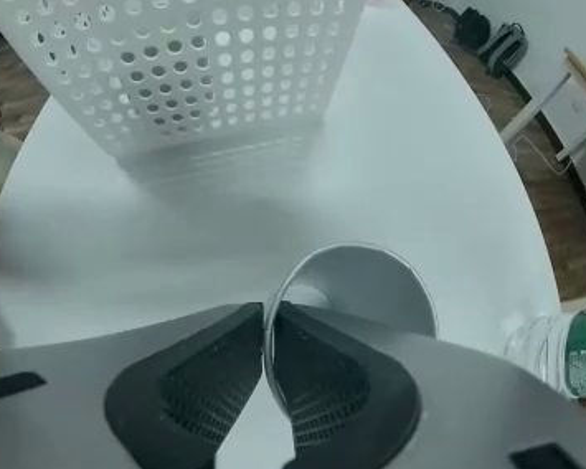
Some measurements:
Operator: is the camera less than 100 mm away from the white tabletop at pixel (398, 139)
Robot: No
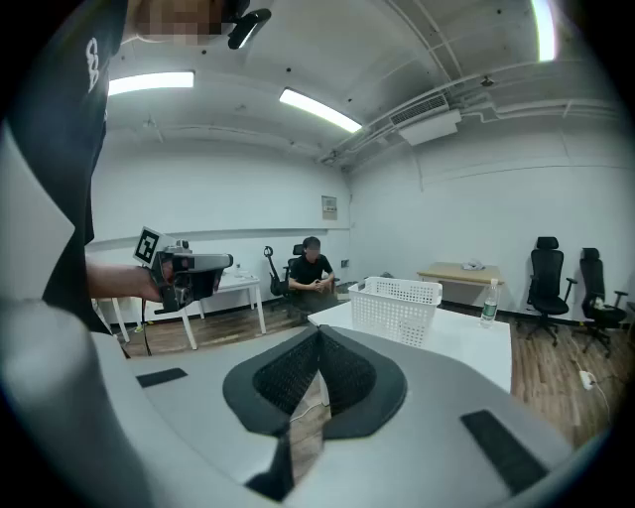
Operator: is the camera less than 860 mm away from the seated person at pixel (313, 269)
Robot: No
